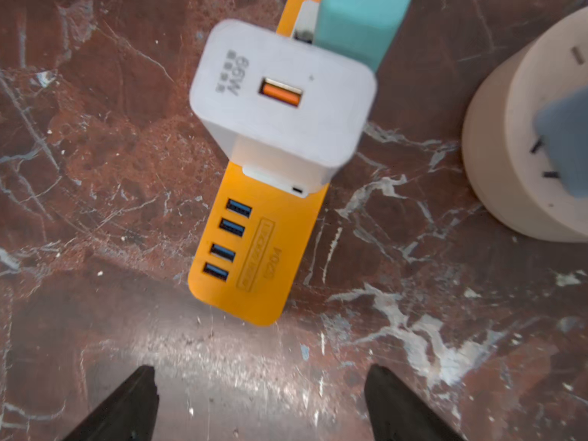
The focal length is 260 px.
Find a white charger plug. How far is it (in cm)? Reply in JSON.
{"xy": [284, 94], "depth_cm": 7.4}
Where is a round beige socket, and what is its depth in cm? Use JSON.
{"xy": [521, 158], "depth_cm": 11.6}
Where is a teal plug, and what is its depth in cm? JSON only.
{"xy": [359, 27], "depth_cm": 8.0}
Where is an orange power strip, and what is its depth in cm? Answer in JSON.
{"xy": [251, 253], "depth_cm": 12.5}
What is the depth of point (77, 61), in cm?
16.5
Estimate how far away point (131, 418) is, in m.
0.078
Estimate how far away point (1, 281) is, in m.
0.169
